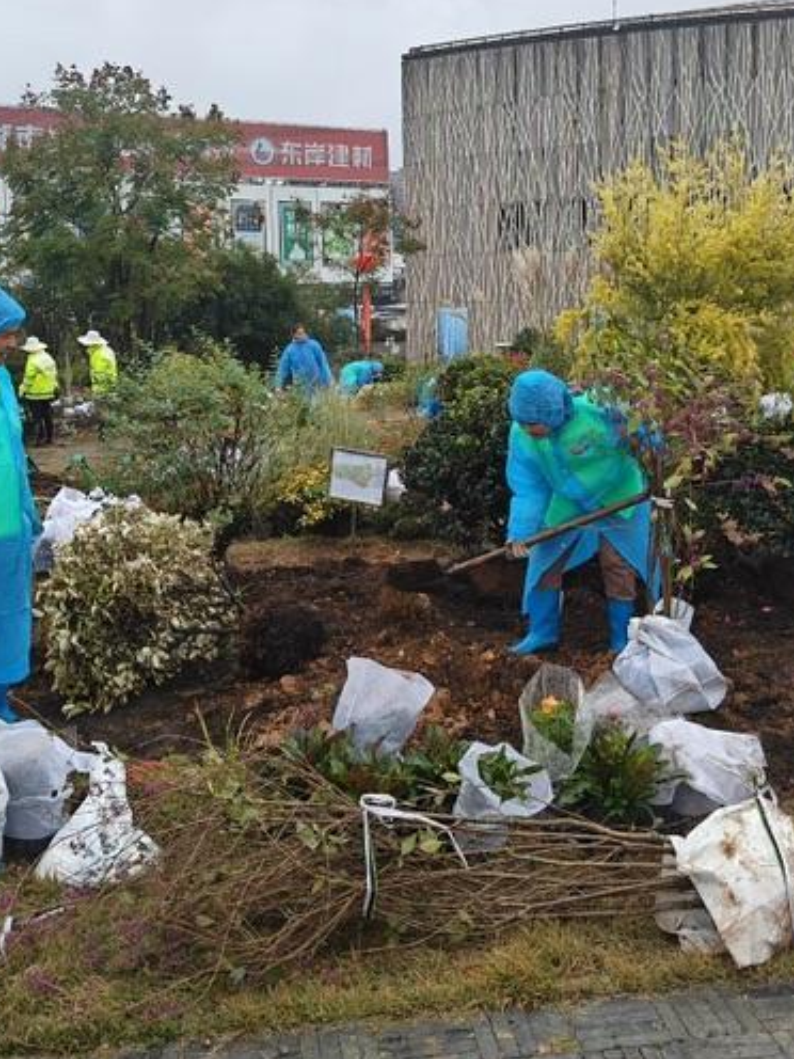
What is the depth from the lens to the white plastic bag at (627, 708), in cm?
440.2
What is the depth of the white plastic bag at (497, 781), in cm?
356.8
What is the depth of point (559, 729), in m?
3.875
